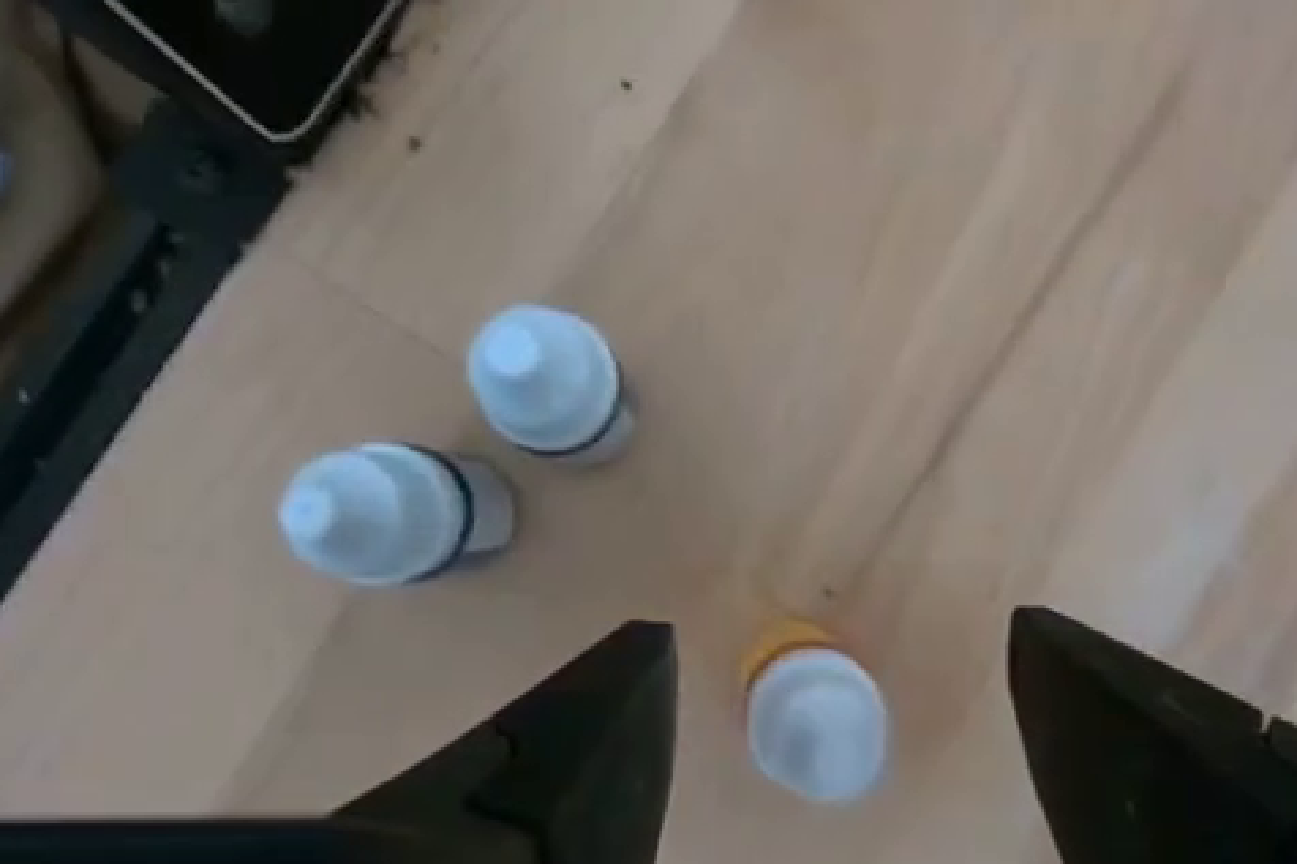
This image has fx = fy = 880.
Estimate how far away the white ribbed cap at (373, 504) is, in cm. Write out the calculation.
Real size ≈ 1.6 cm
Endpoints: (373, 445), (373, 584)
Size in the image = 584 - 445 = 139 px
Depth = focal length · real size / size in the image = 880 · 1.6 / 139 = 10.1 cm
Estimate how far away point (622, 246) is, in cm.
14.1
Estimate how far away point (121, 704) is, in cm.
13.5
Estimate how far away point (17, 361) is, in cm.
13.8
